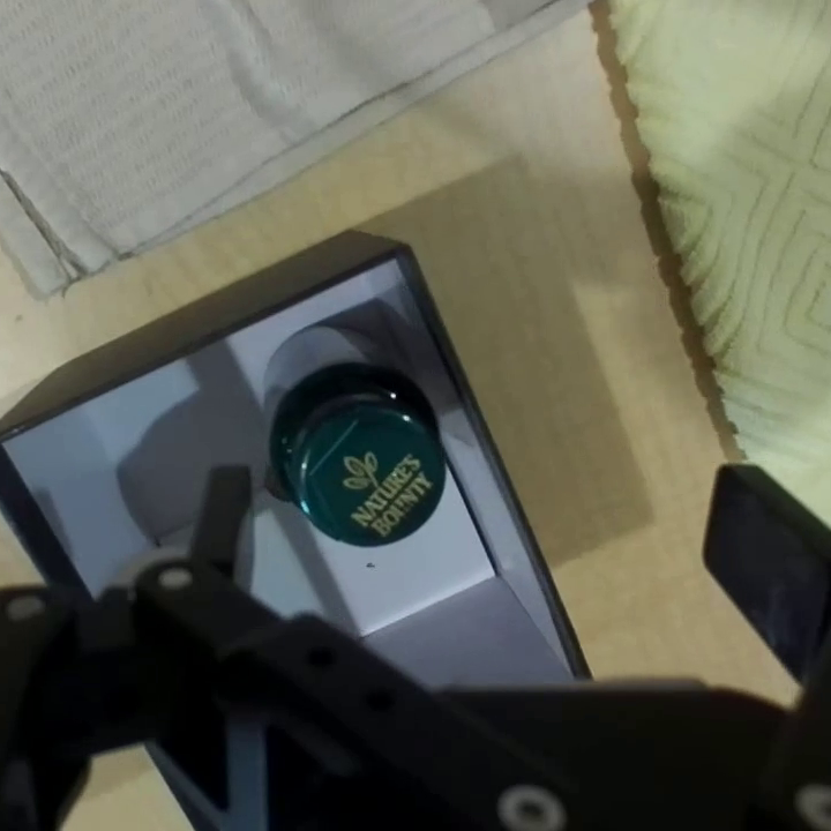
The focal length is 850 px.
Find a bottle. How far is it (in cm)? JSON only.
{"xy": [354, 431], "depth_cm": 21.4}
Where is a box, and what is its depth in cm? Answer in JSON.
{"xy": [104, 448], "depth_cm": 31.6}
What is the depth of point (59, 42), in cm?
28.0
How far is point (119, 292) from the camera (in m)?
0.31
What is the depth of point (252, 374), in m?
0.32
